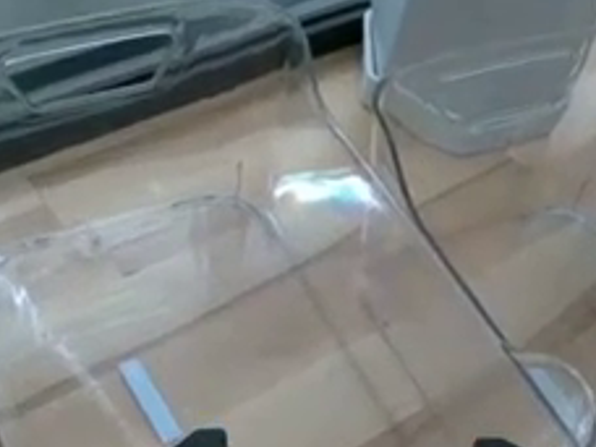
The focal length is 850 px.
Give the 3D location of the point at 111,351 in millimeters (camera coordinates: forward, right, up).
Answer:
(370, -83, -57)

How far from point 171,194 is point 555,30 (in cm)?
21.2

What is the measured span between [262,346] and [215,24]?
0.15 m

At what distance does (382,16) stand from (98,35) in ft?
0.57

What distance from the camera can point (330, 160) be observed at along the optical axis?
0.47 meters

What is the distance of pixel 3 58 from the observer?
0.35 m

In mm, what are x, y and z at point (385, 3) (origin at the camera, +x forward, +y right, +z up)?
(473, 47, 117)

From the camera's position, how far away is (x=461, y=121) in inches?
18.85

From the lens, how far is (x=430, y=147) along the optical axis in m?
0.49

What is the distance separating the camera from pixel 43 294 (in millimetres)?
386

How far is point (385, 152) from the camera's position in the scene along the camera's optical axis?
19.08 inches

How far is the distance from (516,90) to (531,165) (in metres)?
0.05

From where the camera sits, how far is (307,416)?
35.9cm

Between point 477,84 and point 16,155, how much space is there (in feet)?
0.79

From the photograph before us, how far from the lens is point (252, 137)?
479mm

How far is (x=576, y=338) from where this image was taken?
0.41 meters

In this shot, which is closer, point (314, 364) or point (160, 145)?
point (314, 364)

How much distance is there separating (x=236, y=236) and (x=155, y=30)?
0.347 ft

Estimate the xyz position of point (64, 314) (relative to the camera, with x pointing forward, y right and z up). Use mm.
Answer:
(380, -106, -42)
